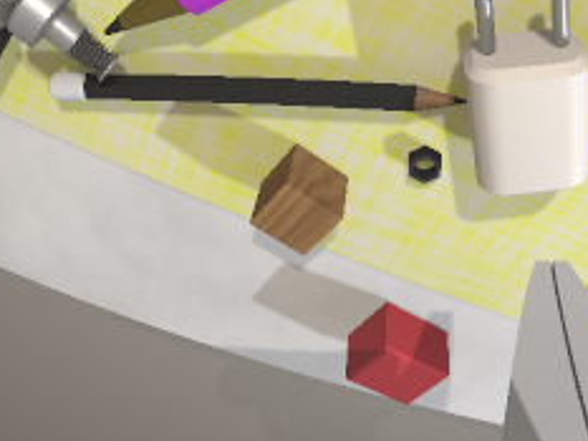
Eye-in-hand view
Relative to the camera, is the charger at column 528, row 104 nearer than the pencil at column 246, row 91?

yes

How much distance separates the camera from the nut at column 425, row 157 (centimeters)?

18.9 centimeters

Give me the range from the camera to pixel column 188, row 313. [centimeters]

26.3 centimeters

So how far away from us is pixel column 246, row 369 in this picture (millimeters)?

1536 millimeters

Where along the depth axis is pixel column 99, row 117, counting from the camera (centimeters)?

20.3 centimeters

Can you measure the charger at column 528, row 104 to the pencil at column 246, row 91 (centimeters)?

7.7 centimeters

